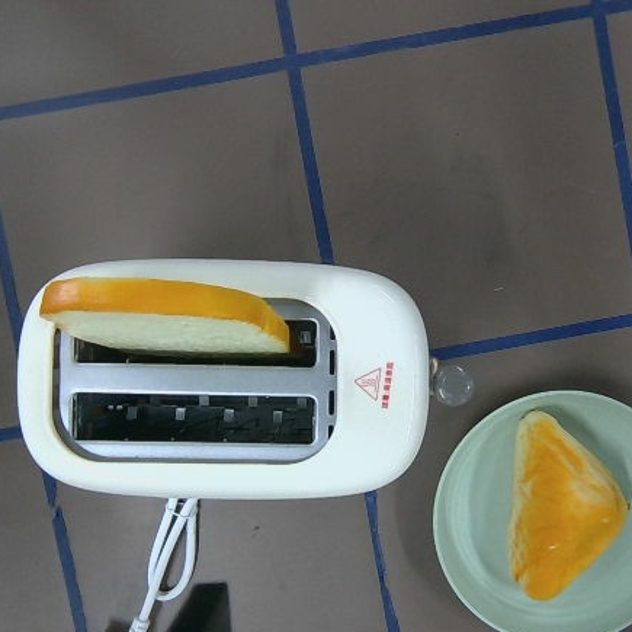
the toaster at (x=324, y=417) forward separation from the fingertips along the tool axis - 20.6 cm.
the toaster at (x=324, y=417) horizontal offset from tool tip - Left: 4.3 cm.
